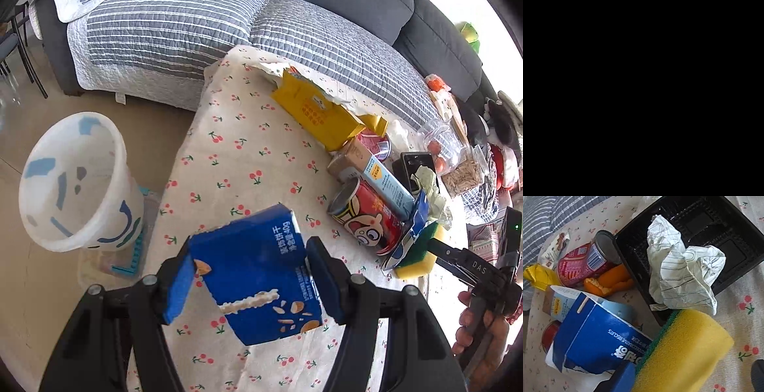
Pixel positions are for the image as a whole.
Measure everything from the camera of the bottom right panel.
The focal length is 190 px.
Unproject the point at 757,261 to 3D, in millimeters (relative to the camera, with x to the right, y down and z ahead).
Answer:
(86, -27, 125)

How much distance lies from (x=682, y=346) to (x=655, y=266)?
0.057 meters

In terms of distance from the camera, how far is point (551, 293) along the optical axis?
0.212 m

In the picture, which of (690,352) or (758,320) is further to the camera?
(758,320)

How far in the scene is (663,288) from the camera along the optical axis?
0.135m

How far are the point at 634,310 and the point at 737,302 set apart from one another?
10.7 cm

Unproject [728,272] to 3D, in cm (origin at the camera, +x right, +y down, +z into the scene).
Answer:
(7.6, -2.0, 15.7)

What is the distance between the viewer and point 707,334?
10.7 centimetres

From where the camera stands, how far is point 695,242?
0.187m

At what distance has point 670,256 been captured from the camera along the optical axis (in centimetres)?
12.3

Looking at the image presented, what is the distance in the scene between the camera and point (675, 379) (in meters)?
0.107

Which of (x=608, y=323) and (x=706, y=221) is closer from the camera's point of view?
(x=608, y=323)

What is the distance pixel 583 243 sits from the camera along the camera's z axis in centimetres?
31.5

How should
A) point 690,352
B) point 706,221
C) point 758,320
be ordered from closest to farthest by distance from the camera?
point 690,352, point 758,320, point 706,221

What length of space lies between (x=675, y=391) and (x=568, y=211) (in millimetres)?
435

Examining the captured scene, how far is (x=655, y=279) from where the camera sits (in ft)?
0.476

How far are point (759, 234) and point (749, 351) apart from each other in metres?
0.097
